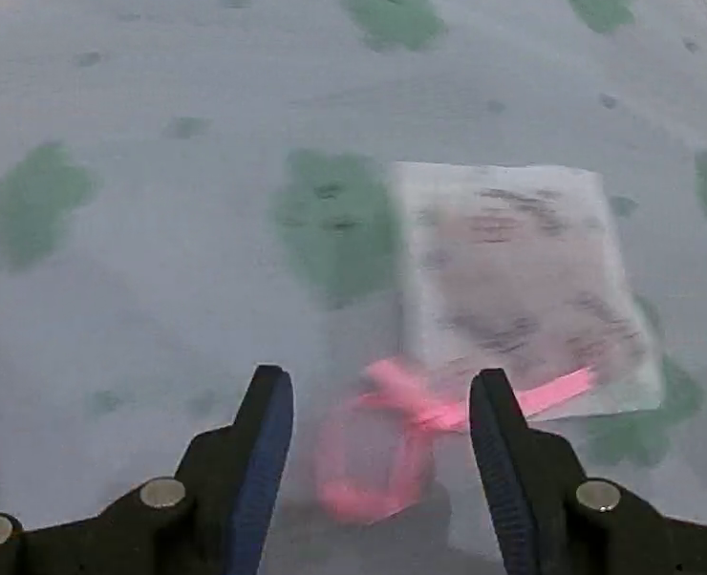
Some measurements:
Prompt: Is the surface at (293, 558) set back farther from the camera than the surface at (440, 40)? Format: JSON
Response: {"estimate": false}

Prompt: Going by depth from the camera, is the surface at (658, 396) the nearer one relative to the surface at (611, 23)? Format: JSON
Response: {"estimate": true}

Prompt: Need depth of the surface at (468, 556) from the camera. In centimetres, please. Format: JSON
Response: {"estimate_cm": 16.3}

Prompt: Report the depth value at the surface at (664, 77). In centimetres, please. Format: JSON
Response: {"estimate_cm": 25.1}

Prompt: Give the depth of the surface at (41, 521) relative to the camera. In centimetres, please. Format: JSON
Response: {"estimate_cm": 16.3}

Prompt: what is distance between the surface at (468, 556) and the surface at (440, 40)
In centimetres, please. Format: JSON
Response: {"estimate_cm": 21.6}

Prompt: Can you estimate how far the surface at (41, 521) is from the surface at (611, 23)? In centimetres, please. Format: JSON
Response: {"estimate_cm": 33.8}

